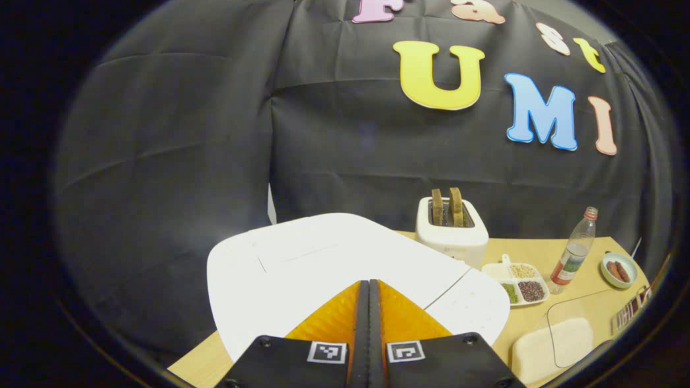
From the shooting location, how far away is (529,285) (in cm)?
29.1

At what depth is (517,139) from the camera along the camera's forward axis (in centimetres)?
53.2

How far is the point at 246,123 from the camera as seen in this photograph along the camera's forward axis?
0.748 metres

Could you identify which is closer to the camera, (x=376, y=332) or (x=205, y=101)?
(x=376, y=332)

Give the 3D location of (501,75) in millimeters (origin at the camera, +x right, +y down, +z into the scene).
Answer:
(541, -485, 477)

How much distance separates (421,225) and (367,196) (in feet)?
1.455

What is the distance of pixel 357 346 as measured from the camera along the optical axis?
65 mm

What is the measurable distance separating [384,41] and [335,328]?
91.6 centimetres

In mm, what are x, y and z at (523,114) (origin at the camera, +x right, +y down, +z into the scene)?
(617, -318, 488)

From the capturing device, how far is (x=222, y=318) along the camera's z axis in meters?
0.106

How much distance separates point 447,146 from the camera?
650 millimetres

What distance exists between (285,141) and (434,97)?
0.618 meters

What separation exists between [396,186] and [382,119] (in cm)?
28.5

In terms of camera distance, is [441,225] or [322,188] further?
[322,188]

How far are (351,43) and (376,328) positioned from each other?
949mm

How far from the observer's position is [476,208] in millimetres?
676

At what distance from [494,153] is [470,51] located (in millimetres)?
448

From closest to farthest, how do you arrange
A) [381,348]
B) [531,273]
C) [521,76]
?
[381,348]
[531,273]
[521,76]

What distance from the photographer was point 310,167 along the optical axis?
842 mm

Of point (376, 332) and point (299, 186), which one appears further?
point (299, 186)

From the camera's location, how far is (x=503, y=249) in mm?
468

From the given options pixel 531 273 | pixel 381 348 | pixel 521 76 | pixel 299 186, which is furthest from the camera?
pixel 299 186

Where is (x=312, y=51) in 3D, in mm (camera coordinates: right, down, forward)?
(-161, -690, 709)
